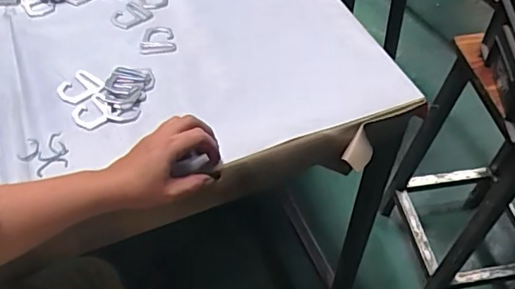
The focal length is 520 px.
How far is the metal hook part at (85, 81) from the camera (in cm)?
65.8
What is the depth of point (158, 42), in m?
0.72
